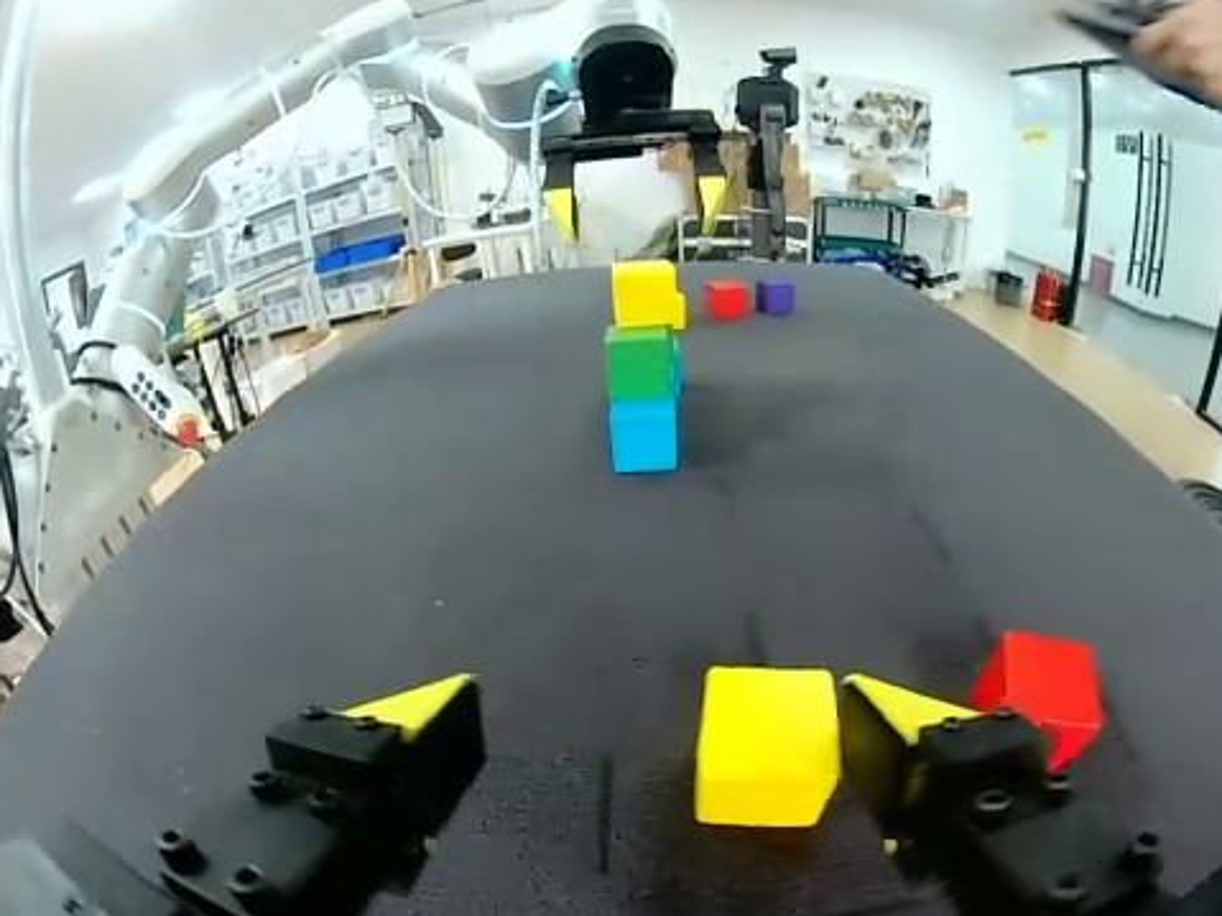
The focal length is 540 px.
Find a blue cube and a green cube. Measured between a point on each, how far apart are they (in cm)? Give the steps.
Blue cube: at (639, 422), depth ≈ 24.4 cm
Green cube: at (639, 348), depth ≈ 24.3 cm
Gap in the image plane ≈ 3.5 cm
Depth gap = 24.4 − 24.3 = 0.1 cm
Total distance = √(gap in the image plane² + depth gap²) = √(3.5² + 0.1²) = 3.5 cm
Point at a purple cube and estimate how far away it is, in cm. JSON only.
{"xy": [774, 289], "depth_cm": 48.6}
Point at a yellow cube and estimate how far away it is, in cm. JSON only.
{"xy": [769, 741], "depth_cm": 10.4}
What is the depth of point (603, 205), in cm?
384.1
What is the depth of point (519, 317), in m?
0.525
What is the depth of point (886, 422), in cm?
29.7
